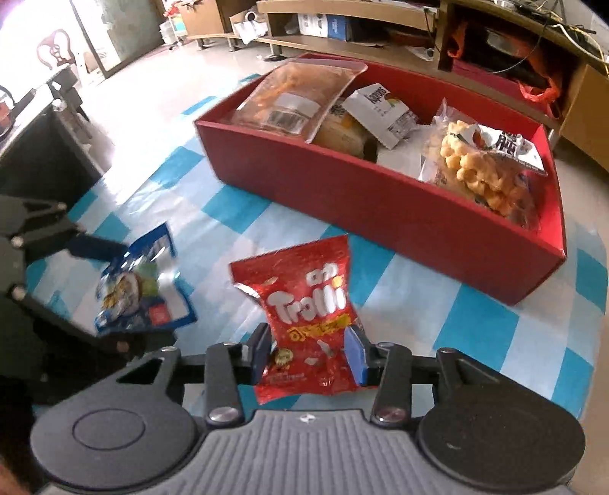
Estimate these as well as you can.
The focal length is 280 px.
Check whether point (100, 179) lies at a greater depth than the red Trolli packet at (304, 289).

Yes.

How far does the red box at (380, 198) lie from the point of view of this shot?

Around 167 millimetres.

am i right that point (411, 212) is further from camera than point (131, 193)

No.

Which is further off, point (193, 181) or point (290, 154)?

Point (193, 181).

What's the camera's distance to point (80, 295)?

Around 219 millimetres.

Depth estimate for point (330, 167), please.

Around 169 millimetres.

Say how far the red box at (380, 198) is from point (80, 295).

Around 287 millimetres.

